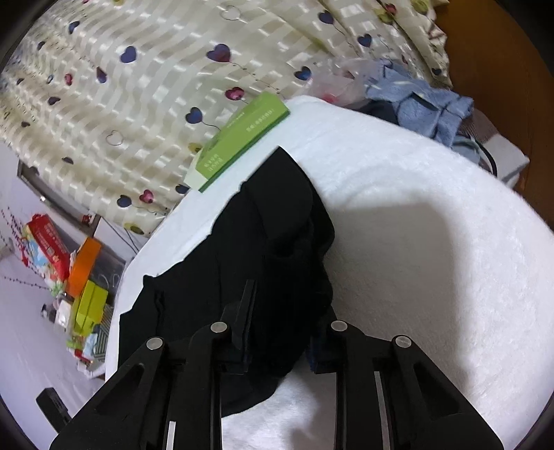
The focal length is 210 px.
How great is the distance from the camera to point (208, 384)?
4.8 centimetres

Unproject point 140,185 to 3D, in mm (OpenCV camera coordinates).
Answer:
(-398, -136, 528)

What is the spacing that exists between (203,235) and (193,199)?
0.166m

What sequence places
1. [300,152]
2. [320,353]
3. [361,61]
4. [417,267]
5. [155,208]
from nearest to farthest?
[320,353] < [417,267] < [300,152] < [361,61] < [155,208]

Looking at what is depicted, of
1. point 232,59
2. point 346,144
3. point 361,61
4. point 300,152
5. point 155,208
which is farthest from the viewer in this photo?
point 155,208

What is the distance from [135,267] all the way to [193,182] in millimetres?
326

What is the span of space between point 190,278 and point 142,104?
19.06 inches

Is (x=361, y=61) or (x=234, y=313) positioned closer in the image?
(x=234, y=313)

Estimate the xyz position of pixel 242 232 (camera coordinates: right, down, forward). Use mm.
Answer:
(-30, 0, 195)

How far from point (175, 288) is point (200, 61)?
49.6cm

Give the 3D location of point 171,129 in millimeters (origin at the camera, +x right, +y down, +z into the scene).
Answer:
(-275, -270, 468)

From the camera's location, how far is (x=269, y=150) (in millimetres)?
299

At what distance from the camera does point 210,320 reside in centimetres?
16.7

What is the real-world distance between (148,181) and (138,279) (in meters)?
0.256

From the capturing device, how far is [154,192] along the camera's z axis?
550 millimetres

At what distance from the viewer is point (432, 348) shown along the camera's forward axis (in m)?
0.068

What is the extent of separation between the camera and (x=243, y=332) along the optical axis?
75 millimetres

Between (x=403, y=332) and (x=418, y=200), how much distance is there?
0.081 metres

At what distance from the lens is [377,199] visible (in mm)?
136

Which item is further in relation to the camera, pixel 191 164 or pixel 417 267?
pixel 191 164

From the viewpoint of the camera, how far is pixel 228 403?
105 mm

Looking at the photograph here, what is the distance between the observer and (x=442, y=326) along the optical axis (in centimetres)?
7.1

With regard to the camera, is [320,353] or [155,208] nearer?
[320,353]
